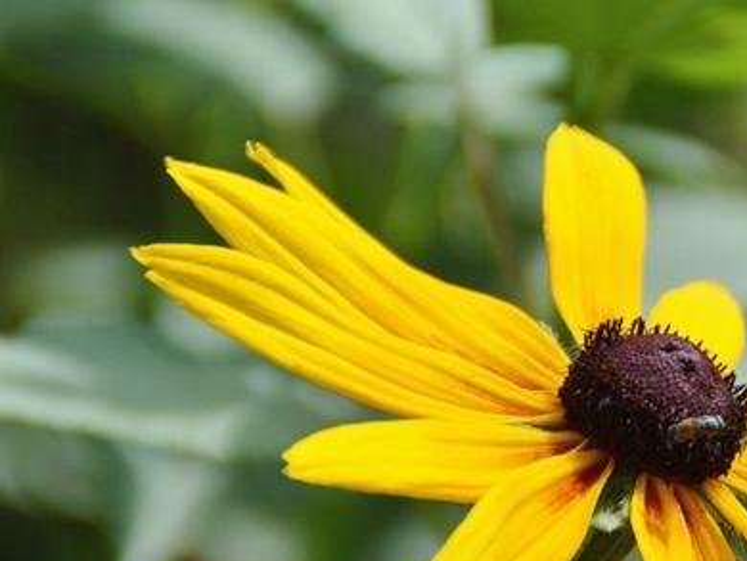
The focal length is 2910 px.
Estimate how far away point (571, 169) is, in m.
0.26
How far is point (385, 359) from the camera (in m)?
0.23
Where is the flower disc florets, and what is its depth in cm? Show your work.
Location: (657, 403)
Opposite edges: (575, 359), (742, 447)
Apparent size = sqrt((742 - 575)^2 + (447 - 359)^2) = 189 px
True size ≈ 1.6 cm
Depth = focal length * true size / apparent size = 2910 * 1.6 / 189 = 24.6 cm
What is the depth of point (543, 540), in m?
0.22
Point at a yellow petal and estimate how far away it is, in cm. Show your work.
Location: (334, 337)
Opposite edges: (135, 253), (552, 418)
Apparent size = sqrt((552 - 135)^2 + (418 - 253)^2) = 448 px
True size ≈ 3.5 cm
Depth = focal length * true size / apparent size = 2910 * 3.5 / 448 = 22.7 cm
